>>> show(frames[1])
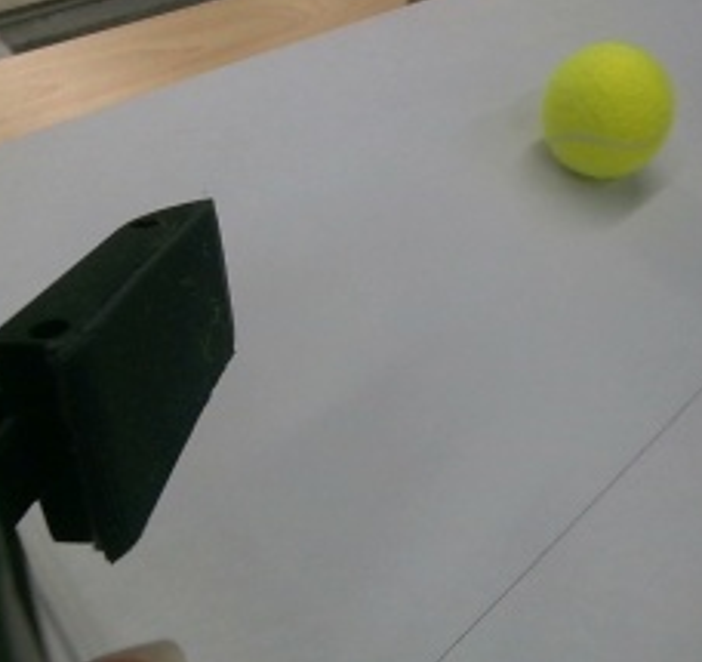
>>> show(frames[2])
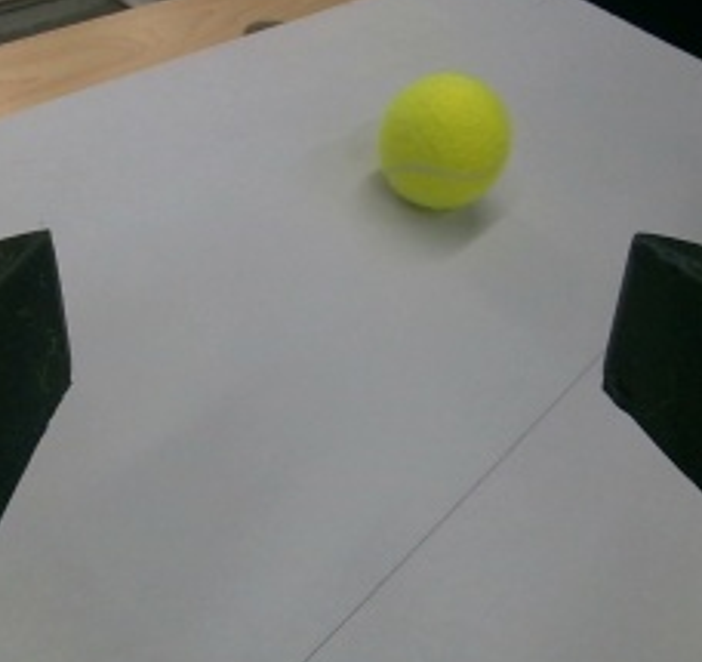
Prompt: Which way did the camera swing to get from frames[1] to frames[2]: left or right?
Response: Right

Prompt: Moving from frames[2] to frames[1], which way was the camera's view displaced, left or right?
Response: Left

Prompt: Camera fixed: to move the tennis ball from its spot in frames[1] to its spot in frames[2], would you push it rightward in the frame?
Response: No

